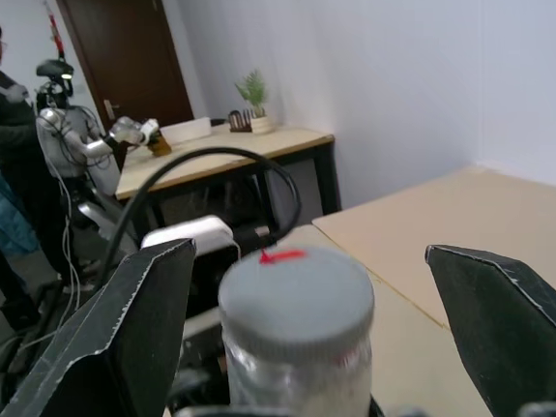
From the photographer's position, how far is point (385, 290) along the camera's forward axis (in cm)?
47.9

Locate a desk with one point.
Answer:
(220, 140)

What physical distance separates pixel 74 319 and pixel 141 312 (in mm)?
11

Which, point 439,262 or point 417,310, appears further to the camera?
point 417,310

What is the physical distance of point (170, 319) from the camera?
0.082 m

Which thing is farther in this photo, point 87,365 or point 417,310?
point 417,310

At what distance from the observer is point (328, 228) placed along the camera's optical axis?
70.9 centimetres

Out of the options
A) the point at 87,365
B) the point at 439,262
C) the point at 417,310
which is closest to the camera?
the point at 87,365

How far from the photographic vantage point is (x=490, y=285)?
0.247 feet

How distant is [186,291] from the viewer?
0.096m

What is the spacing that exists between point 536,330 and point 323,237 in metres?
0.619

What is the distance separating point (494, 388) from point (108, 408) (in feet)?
0.239

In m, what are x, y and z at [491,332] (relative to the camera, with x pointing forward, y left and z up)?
(0.075, -0.043, -0.025)

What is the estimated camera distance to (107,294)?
0.221ft

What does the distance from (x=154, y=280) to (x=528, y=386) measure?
7.2cm

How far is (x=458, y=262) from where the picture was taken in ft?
0.288

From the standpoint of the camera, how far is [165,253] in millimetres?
83

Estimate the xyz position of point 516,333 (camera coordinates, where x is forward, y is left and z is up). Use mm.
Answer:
(68, -44, -23)
